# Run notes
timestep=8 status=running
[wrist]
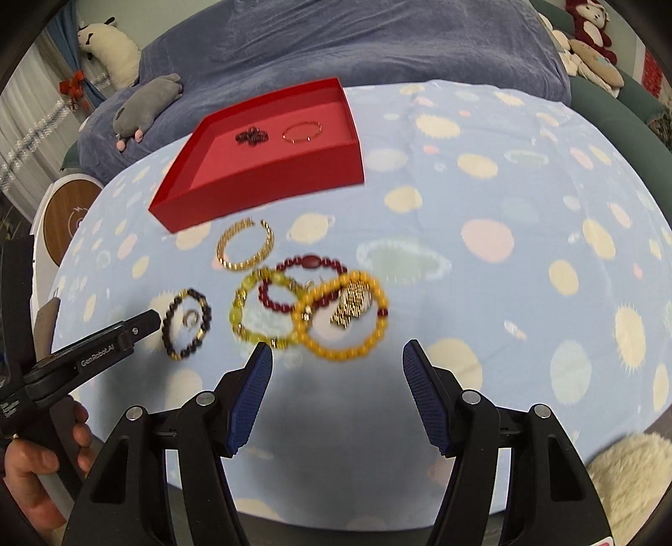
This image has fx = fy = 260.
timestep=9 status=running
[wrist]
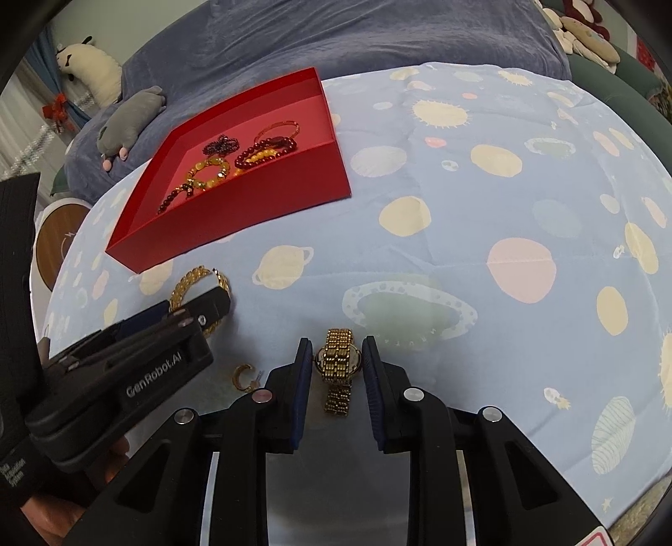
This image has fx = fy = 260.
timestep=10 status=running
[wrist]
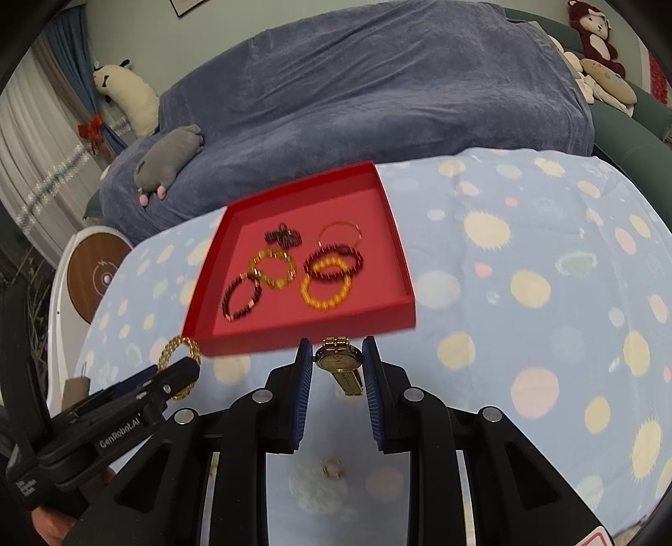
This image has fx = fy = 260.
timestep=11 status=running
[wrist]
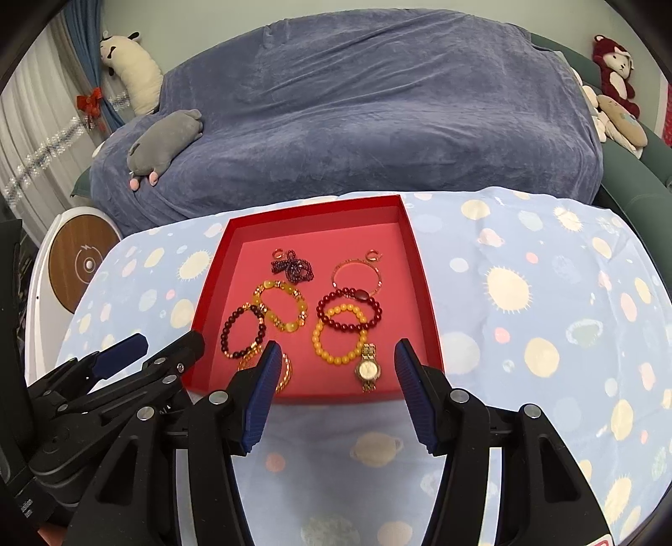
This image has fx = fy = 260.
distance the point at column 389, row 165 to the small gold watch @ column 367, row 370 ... 0.68 metres
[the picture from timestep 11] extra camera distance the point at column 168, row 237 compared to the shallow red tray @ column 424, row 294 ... 0.22 metres
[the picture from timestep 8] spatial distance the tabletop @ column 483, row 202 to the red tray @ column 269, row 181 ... 0.20 metres
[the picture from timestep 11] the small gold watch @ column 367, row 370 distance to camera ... 0.22 metres
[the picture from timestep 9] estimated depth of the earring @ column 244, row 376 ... 0.14 metres
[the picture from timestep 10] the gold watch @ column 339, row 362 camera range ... 0.12 metres
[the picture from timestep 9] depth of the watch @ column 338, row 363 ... 0.12 metres
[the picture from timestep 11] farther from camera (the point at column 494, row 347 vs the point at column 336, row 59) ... the point at column 336, row 59
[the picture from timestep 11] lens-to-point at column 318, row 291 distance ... 0.31 metres
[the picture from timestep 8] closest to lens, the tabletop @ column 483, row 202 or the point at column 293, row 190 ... the tabletop @ column 483, row 202
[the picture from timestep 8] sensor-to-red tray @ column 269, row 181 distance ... 0.23 metres
